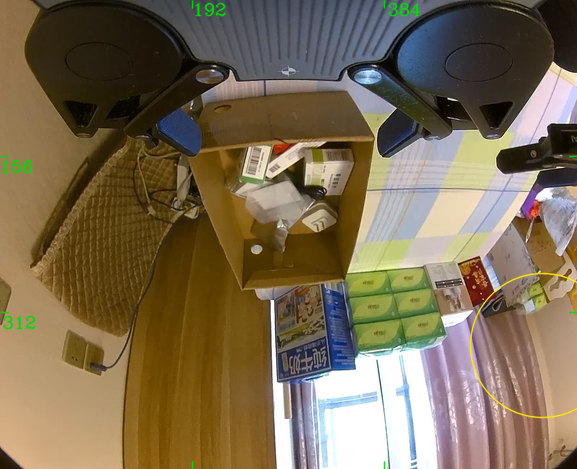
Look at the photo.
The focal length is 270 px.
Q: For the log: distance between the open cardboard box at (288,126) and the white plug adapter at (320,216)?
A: 255 mm
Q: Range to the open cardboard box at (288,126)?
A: 295 mm
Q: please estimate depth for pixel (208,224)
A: 1093 mm
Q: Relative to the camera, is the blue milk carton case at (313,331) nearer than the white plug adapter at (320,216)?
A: no
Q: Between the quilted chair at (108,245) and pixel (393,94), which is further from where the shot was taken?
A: the quilted chair at (108,245)
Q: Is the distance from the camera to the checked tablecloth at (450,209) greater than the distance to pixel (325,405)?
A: no
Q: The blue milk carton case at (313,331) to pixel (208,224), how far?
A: 646 mm
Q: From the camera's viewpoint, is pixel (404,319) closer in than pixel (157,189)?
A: yes
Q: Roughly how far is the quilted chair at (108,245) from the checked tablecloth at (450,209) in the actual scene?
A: 912 mm
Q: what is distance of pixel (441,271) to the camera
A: 742 mm
